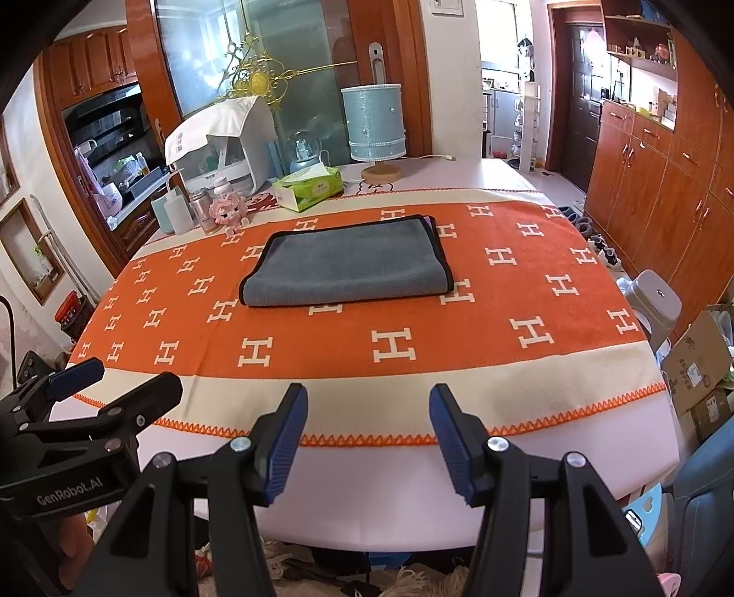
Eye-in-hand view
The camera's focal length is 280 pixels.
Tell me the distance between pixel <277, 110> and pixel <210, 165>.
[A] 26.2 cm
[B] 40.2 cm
[A] 26.2 cm
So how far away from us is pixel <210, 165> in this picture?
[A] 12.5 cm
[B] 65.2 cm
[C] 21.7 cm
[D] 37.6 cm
[B] 65.2 cm
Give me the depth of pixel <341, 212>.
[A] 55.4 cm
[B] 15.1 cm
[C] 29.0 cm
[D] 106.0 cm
[A] 55.4 cm
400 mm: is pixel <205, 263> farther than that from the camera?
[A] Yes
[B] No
[A] Yes
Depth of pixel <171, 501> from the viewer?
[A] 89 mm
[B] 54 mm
[B] 54 mm
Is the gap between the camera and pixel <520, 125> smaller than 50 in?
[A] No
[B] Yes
[A] No
